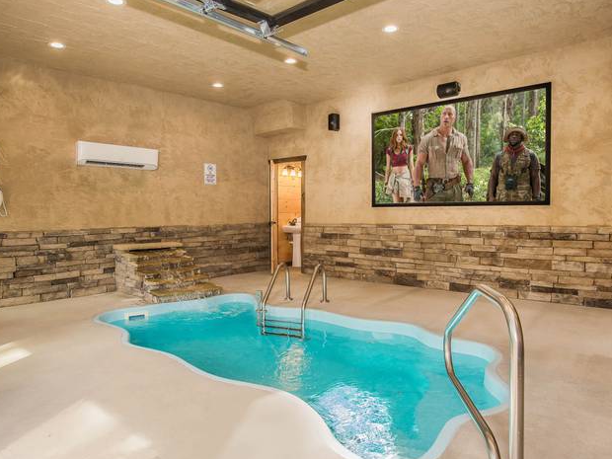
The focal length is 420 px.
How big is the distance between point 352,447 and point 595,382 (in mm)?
1624

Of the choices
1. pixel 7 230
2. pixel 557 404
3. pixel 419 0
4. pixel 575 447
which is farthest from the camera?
pixel 7 230

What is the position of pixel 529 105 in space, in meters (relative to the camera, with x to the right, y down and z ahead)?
(2.67, -1.48, 5.07)

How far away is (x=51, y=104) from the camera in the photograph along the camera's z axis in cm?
536

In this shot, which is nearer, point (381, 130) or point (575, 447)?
point (575, 447)

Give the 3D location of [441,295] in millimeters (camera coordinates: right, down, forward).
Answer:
(1763, 860, 5498)

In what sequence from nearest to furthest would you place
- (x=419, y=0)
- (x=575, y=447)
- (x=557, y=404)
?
(x=575, y=447), (x=557, y=404), (x=419, y=0)

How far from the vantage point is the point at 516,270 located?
5.20 metres

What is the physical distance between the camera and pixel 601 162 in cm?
468

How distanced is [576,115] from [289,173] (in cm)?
558

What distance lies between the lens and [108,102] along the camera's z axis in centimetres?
586

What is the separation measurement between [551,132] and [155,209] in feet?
17.8

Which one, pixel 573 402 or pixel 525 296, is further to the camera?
pixel 525 296

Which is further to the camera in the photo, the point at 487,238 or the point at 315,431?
the point at 487,238

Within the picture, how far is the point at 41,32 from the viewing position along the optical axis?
168 inches

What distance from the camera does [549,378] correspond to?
109 inches

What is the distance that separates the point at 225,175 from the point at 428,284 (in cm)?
381

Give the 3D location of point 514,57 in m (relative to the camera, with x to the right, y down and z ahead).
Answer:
(2.52, -2.07, 5.14)

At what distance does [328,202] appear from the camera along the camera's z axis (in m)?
7.12

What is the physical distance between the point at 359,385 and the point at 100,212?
4.36m

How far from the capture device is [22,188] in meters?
5.13

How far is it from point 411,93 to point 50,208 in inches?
200

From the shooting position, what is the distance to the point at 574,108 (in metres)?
4.81
